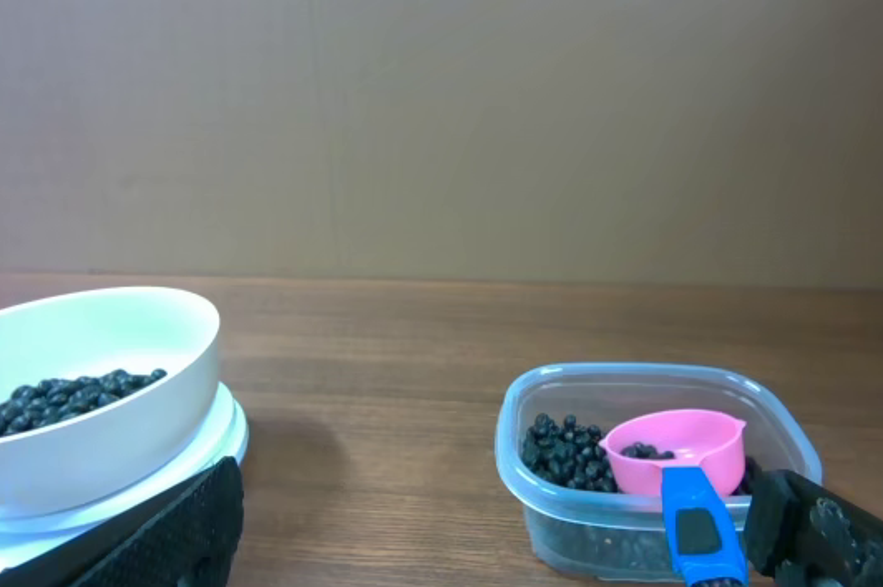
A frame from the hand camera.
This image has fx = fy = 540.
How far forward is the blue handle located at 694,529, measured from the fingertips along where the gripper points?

76 mm.

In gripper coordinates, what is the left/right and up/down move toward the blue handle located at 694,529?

Right 71 mm; down 92 mm.

